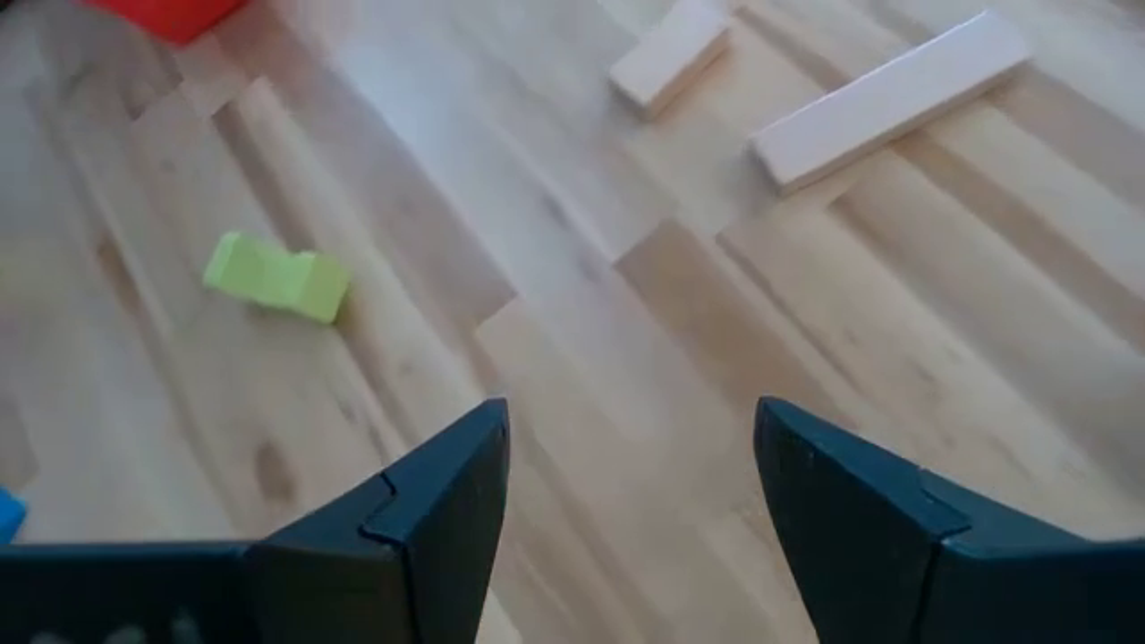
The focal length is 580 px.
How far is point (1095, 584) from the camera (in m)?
0.043
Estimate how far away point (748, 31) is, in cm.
29.8
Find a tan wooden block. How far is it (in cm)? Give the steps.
Pixel: (943, 72)
Endpoints: (766, 166), (1018, 34)
Apparent span = √((1018 - 766)² + (166 - 34)²) = 284 px
Physical span ≈ 12.4 cm
Depth = focal length × physical span / apparent span = 580 × 12.4 / 284 = 25.3 cm
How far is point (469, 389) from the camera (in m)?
0.280
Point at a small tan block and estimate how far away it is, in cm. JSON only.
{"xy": [682, 45], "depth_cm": 28.6}
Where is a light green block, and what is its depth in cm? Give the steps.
Pixel: (296, 283)
Endpoints: (212, 257), (343, 294)
Apparent span = √((343 - 212)² + (294 - 257)²) = 136 px
Physical span ≈ 6.8 cm
Depth = focal length × physical span / apparent span = 580 × 6.8 / 136 = 29.0 cm
